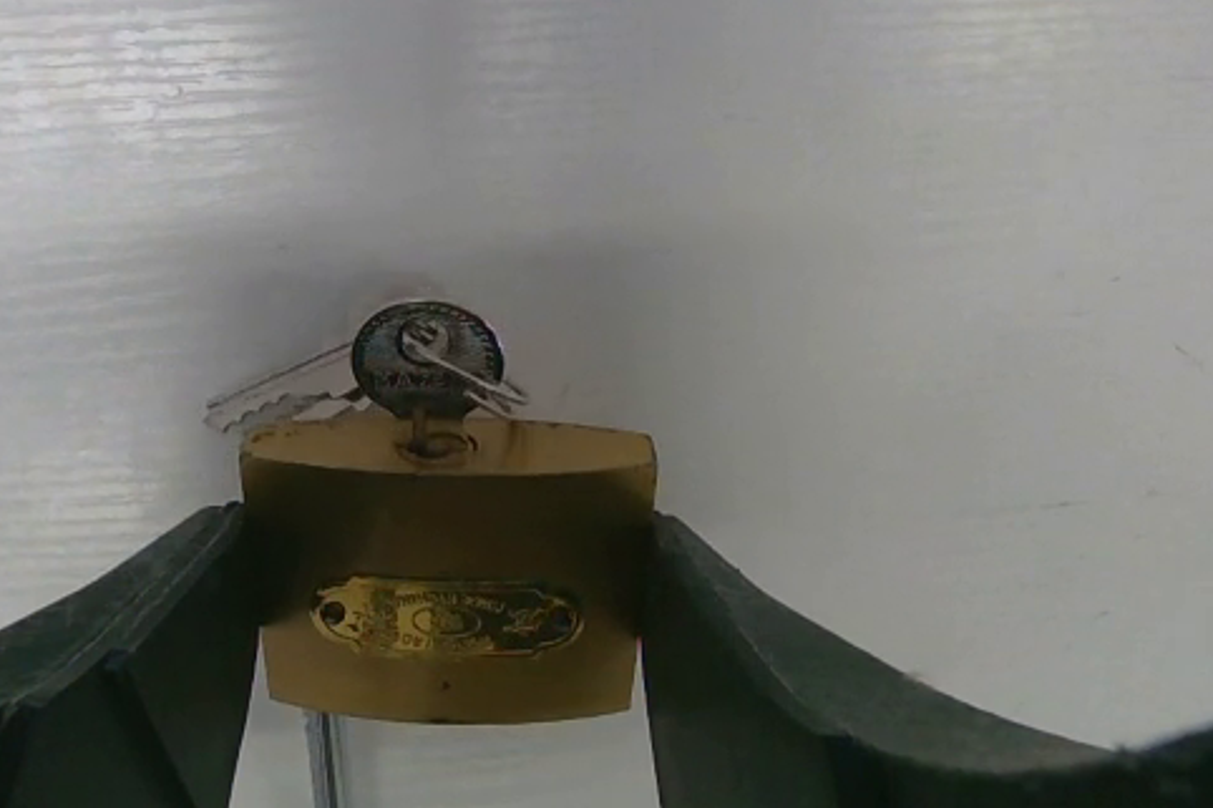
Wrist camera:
The real-world width of the brass padlock at x=456, y=585 is close to 0.06 metres.
The depth of the brass padlock at x=456, y=585 is 0.13 metres.
